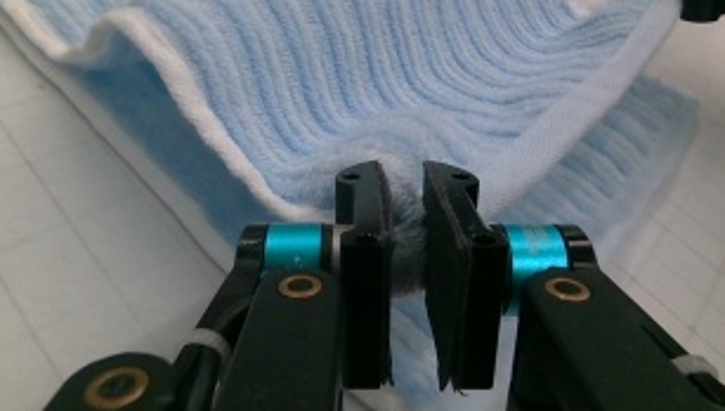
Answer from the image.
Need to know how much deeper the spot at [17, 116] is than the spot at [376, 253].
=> 7.1 centimeters.
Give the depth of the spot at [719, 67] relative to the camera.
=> 35.1 centimeters.
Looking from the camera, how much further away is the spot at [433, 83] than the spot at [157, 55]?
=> 8.1 centimeters.
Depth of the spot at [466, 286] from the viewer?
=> 7.7 centimeters.
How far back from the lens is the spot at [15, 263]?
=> 12.3 centimeters.
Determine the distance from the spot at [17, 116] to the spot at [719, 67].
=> 40.9 centimeters.
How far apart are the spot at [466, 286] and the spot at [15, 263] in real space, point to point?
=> 11.0 centimeters.
